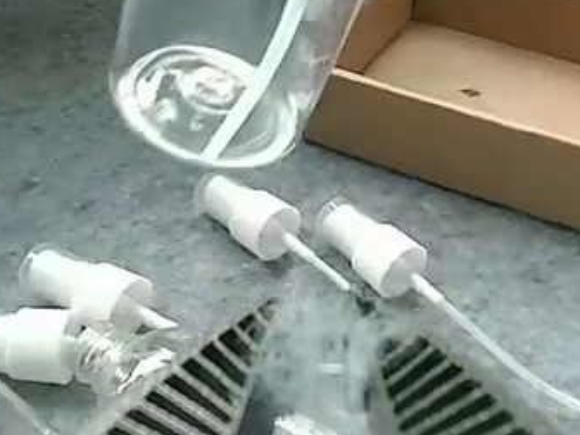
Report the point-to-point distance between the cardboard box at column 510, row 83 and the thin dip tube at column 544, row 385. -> Approx. 20.6 centimetres
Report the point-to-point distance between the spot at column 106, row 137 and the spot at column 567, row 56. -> Approx. 25.0 centimetres
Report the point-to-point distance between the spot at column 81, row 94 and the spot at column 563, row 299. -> Approx. 23.8 centimetres
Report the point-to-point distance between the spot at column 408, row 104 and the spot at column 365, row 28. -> Approx. 8.8 centimetres
